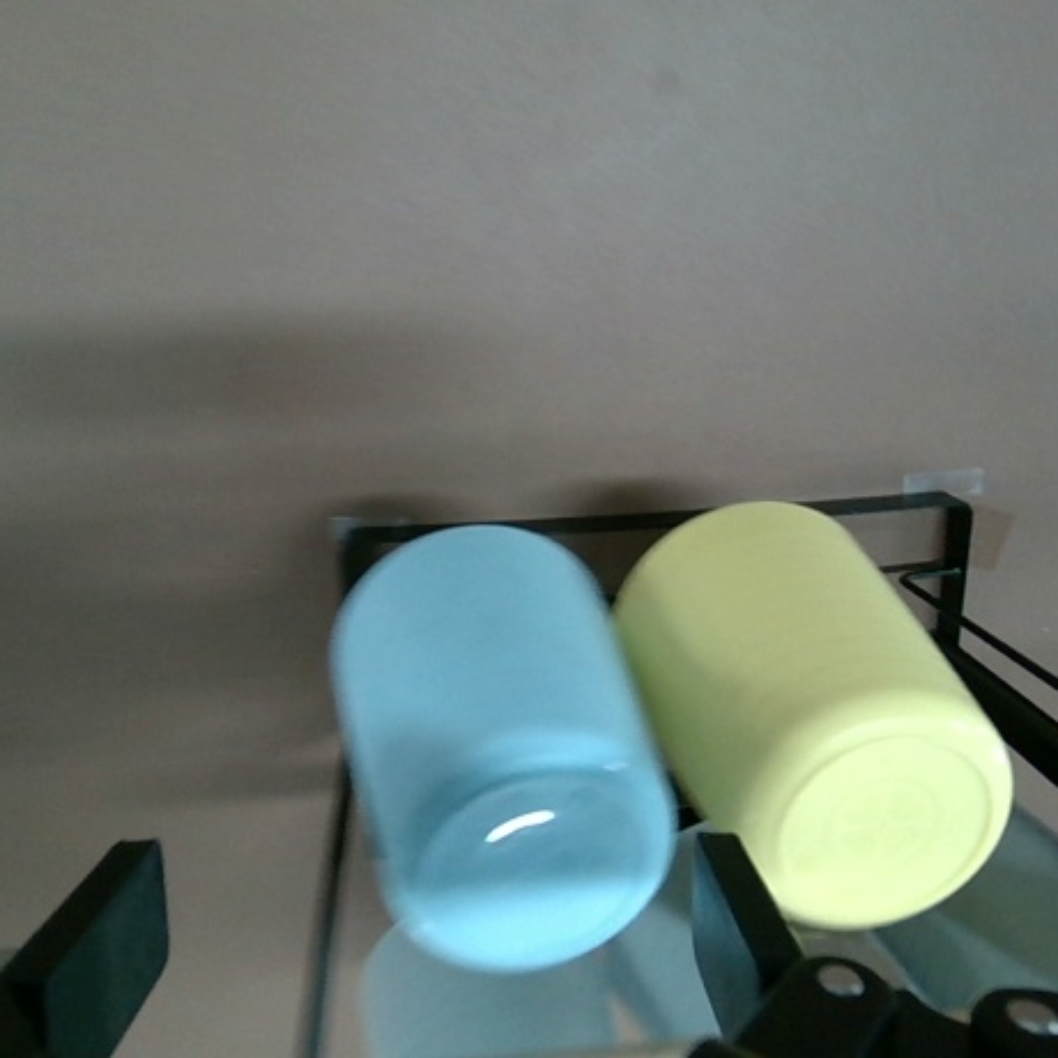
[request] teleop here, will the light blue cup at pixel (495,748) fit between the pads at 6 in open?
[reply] yep
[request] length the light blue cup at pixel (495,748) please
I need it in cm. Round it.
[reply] 10
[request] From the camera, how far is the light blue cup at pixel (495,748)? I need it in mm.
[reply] 175
